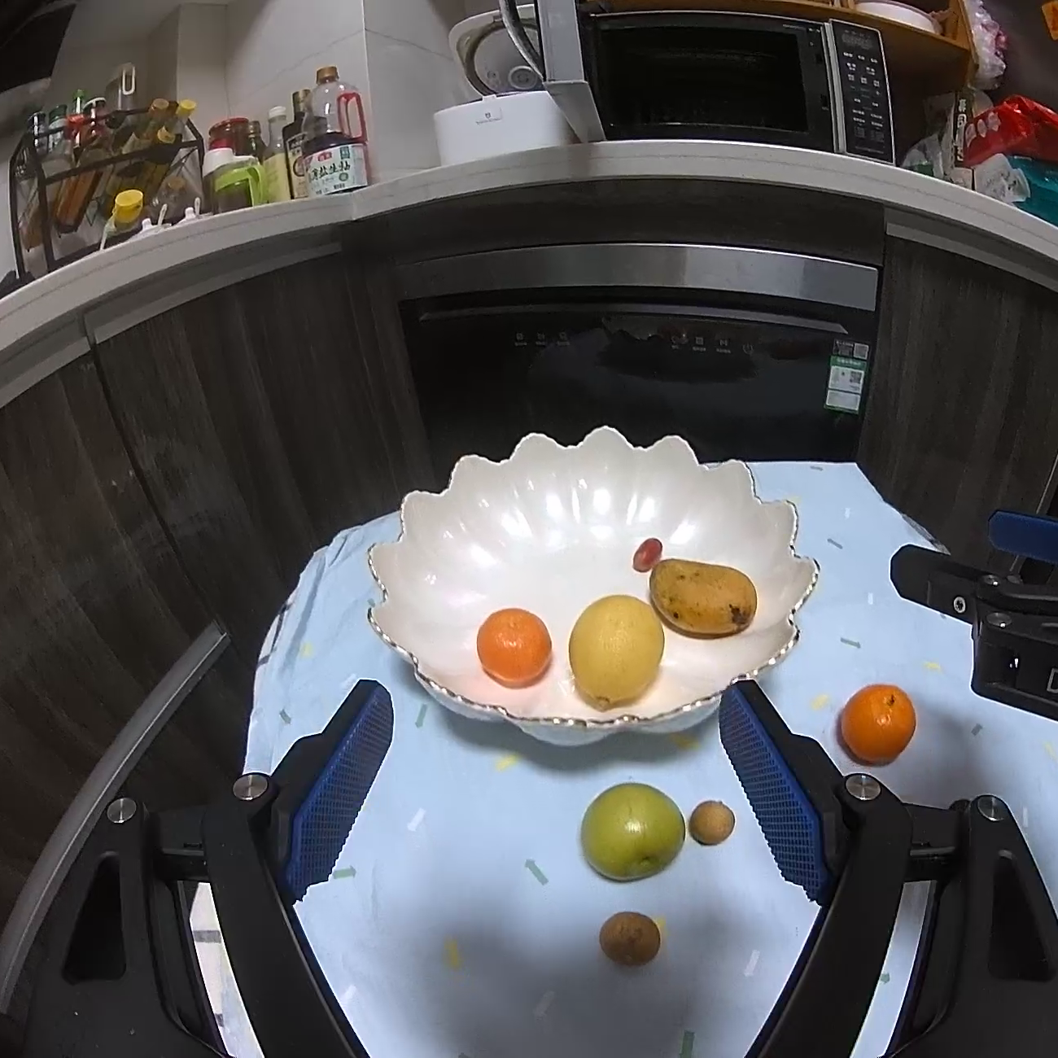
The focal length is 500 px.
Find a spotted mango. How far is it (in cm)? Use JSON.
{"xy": [702, 596], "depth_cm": 30.1}
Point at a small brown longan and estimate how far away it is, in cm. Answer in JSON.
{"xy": [710, 823], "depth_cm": 21.0}
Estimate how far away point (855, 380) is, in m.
0.46
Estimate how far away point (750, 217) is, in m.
0.40
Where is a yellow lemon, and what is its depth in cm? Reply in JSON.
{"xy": [615, 649], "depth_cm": 26.0}
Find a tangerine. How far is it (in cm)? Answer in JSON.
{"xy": [513, 645], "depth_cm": 28.4}
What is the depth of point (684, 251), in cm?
44.4
